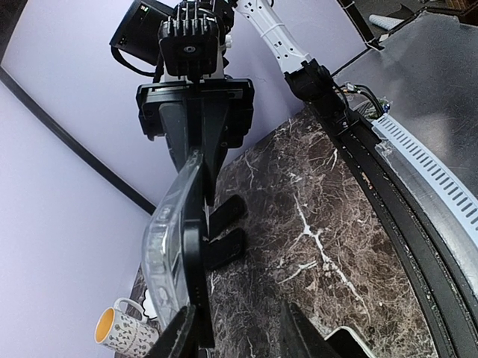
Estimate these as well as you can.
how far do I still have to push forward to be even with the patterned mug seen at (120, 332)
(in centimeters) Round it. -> 18 cm
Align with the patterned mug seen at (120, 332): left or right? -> left
